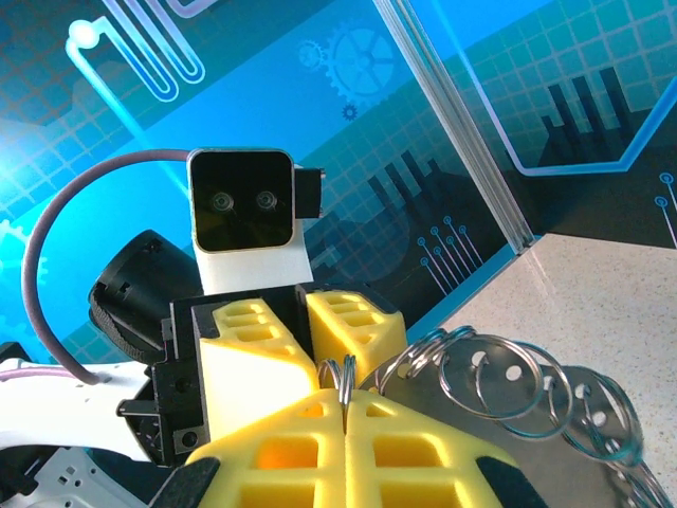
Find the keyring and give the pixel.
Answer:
(341,373)

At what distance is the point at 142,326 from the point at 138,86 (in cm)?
58.1

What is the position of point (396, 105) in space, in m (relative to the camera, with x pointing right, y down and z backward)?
(0.109, -0.298, -0.804)

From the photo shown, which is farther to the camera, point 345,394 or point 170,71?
point 170,71

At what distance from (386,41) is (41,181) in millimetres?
643

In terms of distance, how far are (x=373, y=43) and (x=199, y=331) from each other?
2.572ft

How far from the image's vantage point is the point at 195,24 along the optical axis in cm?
67.8

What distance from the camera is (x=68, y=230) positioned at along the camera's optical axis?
66.7cm

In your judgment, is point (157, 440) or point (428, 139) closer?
point (157, 440)

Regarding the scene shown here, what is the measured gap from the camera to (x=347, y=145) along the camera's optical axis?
0.789 metres

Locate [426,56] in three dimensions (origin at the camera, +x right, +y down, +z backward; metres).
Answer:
(0.165, -0.383, -0.783)

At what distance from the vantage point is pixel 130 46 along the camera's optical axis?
654mm

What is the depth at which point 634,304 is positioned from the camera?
57.9 cm

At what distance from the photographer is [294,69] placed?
738mm

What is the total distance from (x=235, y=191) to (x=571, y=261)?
721mm

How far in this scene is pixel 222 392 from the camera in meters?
0.112

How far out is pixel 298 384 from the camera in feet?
0.331

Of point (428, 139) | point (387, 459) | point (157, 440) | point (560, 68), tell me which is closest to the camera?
point (387, 459)
